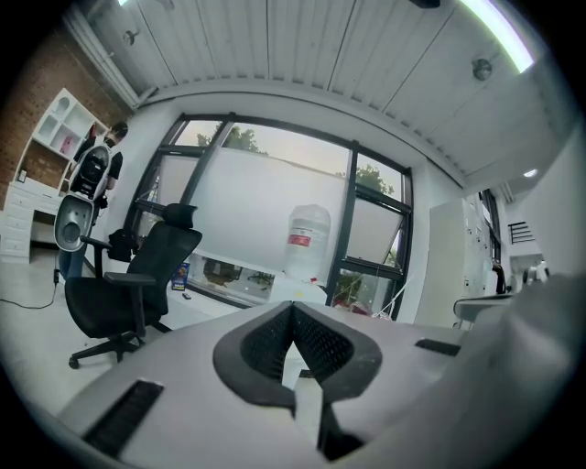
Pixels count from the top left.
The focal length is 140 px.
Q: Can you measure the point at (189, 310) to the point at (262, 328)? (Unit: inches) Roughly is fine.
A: 49
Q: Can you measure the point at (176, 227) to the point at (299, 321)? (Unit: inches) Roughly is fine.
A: 45
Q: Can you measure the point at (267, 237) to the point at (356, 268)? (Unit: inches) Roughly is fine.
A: 37
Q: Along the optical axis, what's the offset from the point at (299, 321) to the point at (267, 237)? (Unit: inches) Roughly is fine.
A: 49
